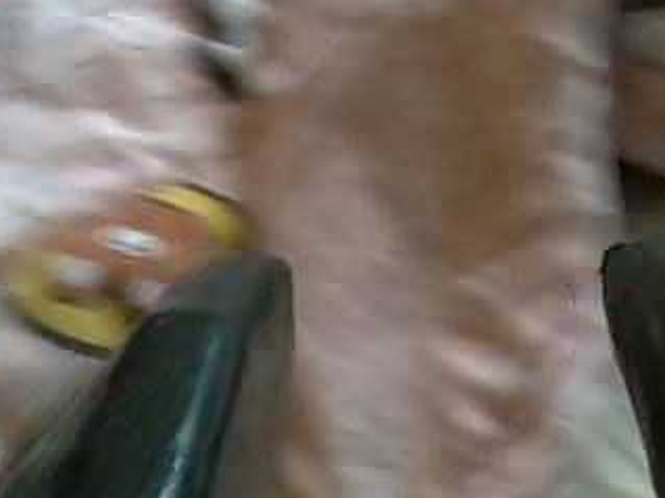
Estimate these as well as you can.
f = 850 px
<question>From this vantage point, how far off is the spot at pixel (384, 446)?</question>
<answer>0.245 m</answer>
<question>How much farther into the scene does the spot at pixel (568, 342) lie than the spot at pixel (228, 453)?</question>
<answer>0.187 m</answer>
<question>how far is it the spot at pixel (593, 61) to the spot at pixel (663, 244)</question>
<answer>0.186 m</answer>
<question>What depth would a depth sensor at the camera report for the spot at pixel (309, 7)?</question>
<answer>0.293 m</answer>
